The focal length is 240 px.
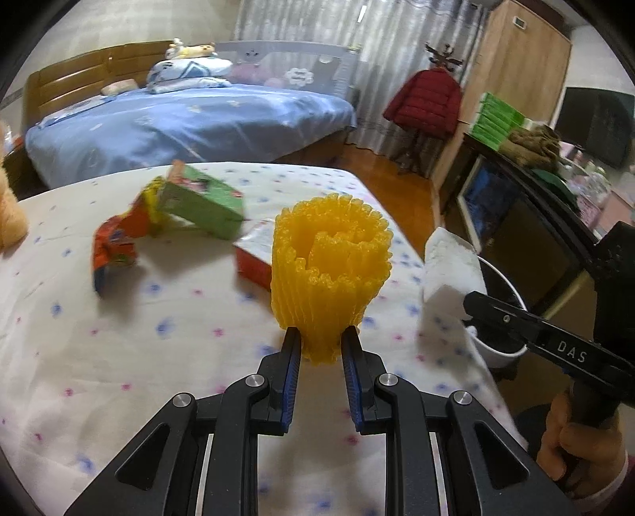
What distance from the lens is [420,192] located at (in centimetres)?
185.6

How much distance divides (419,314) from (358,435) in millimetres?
128

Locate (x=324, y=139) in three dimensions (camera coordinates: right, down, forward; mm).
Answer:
(20, -765, 1277)

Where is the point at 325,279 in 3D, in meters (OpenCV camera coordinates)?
(0.002, 0.002, 0.090)

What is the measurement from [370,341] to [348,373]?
106mm

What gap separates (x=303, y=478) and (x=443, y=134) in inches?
88.70

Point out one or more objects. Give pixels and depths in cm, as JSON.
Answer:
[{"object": "stand", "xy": [413, 151], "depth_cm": 207.9}, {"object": "green carton", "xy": [202, 202], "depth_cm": 20.0}, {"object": "blue bed", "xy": [178, 127], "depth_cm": 41.9}, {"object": "orange snack wrapper", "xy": [115, 246], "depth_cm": 14.7}, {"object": "spotted bedsheet", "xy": [118, 357], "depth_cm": 12.5}, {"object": "dark cabinet", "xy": [528, 222], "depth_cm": 43.5}]

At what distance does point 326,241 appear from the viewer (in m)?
0.10

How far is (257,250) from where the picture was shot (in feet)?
0.62

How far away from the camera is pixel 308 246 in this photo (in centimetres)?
11.4

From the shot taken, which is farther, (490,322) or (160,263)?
(160,263)

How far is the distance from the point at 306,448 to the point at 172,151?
564mm

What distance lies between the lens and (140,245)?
20.1cm

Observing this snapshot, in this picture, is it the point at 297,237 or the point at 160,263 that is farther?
the point at 160,263

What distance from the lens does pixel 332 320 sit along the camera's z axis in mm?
103

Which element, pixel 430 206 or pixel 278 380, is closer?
pixel 278 380

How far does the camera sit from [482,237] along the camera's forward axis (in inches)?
29.20

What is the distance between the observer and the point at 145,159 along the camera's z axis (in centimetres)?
36.1
